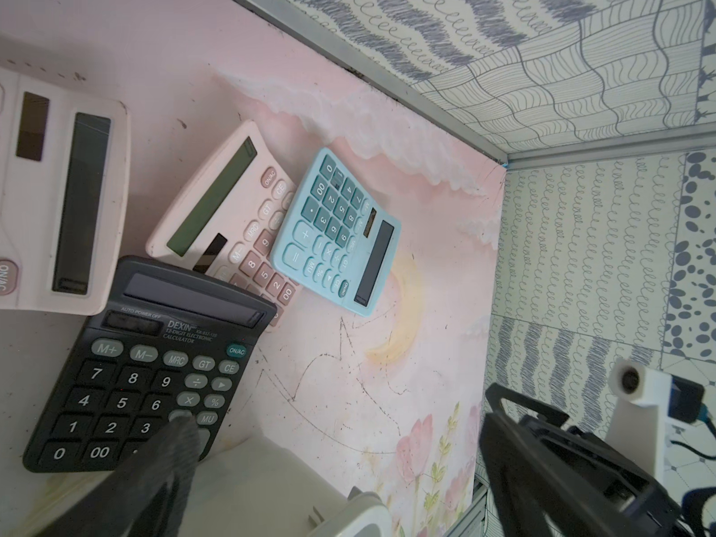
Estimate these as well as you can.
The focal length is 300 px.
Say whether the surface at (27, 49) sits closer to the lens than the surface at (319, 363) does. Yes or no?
yes
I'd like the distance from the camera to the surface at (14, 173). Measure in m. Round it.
approx. 0.15 metres
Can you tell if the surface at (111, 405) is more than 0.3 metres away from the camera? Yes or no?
no
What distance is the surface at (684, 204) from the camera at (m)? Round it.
approx. 0.54 metres
